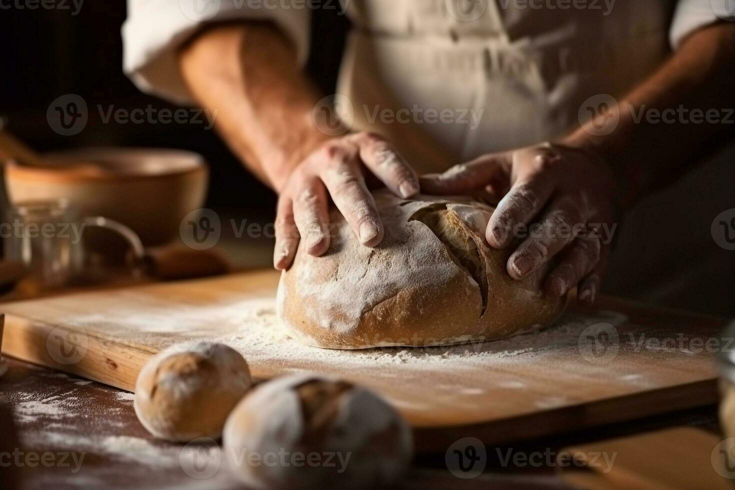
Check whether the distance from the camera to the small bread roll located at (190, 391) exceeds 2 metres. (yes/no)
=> No.
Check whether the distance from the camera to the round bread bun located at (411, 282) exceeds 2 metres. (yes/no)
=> No.
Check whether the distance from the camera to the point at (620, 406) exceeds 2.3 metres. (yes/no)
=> No.
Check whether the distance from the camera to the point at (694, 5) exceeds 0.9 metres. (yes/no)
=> Yes.
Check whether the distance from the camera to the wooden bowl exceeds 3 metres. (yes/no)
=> No.
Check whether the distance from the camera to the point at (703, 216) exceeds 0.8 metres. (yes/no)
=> Yes.
